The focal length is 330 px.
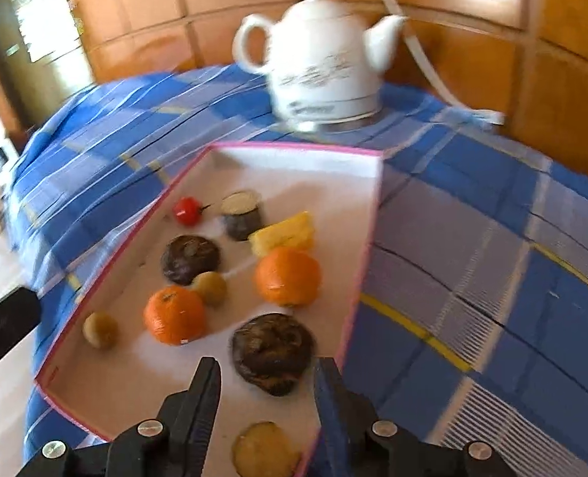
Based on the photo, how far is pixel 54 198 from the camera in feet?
1.275

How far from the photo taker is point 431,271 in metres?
0.231

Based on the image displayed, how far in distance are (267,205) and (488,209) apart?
213 mm

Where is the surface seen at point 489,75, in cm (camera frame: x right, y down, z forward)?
(28.6, -24.5, 37.2)

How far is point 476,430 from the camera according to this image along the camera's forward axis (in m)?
0.145

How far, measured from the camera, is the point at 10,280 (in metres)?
1.055

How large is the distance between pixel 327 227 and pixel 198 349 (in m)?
0.139

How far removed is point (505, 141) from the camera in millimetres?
372

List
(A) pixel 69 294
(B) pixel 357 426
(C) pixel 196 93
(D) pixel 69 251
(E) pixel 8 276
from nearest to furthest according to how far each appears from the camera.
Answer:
(B) pixel 357 426, (A) pixel 69 294, (D) pixel 69 251, (C) pixel 196 93, (E) pixel 8 276

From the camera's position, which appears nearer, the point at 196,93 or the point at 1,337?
the point at 1,337

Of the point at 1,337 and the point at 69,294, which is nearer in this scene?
the point at 1,337

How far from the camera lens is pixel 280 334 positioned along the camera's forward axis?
0.175 meters

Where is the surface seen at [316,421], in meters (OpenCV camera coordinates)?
(0.014, 0.098, 0.156)

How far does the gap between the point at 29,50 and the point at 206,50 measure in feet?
12.484

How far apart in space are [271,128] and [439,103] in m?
0.272

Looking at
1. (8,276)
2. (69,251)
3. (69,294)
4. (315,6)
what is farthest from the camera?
(8,276)

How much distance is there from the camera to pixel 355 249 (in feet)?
0.808

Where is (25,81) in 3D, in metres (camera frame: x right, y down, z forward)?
(-3.080, -2.029, 2.582)

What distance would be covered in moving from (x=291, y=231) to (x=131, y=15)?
1.052 metres

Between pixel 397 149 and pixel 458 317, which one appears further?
pixel 397 149

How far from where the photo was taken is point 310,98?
1.224 feet

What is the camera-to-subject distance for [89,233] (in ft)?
0.963

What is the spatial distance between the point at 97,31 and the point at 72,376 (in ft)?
4.582
